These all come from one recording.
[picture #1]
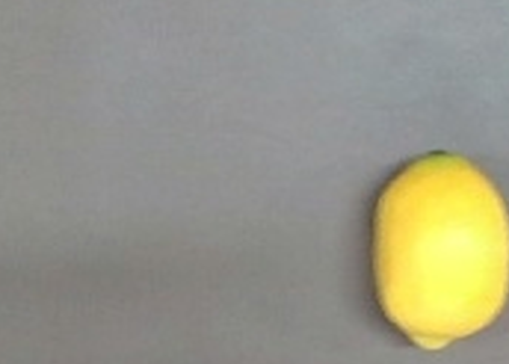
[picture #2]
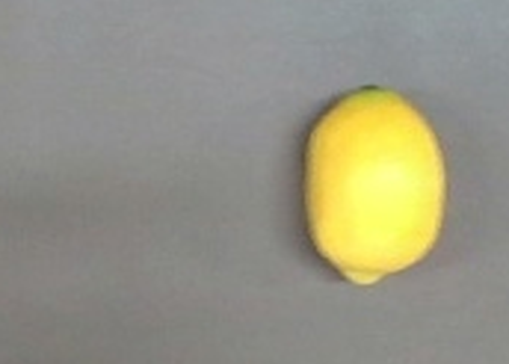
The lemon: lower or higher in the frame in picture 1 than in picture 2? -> Lower
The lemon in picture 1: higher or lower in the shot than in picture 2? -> Lower
